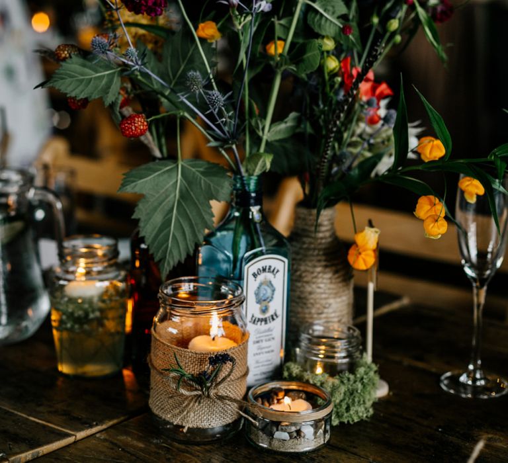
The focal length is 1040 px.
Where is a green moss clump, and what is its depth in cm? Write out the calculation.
Position in the image: (343, 389)
Opposite edges: (284, 370), (376, 399)
Size in the image = sqrt((376 - 284)^2 + (399 - 370)^2) = 96 px
True size ≈ 11.2 cm
Depth = focal length * true size / size in the image = 1040 * 11.2 / 96 = 121.3 cm
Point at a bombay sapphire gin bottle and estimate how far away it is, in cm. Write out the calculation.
Position in the image: (255, 275)
Opposite edges: (235, 176), (273, 378)
Size in the image = sqrt((273 - 235)^2 + (378 - 176)^2) = 206 px
True size ≈ 24.7 cm
Depth = focal length * true size / size in the image = 1040 * 24.7 / 206 = 124.7 cm
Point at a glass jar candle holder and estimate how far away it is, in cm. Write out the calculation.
Position in the image: (198, 358)
Opposite edges: (195, 442), (202, 278)
Size in the image = sqrt((202 - 195)^2 + (442 - 278)^2) = 164 px
True size ≈ 18.2 cm
Depth = focal length * true size / size in the image = 1040 * 18.2 / 164 = 115.4 cm
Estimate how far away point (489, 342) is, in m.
1.501
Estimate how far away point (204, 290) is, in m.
1.190
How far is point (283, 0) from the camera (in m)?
1.219
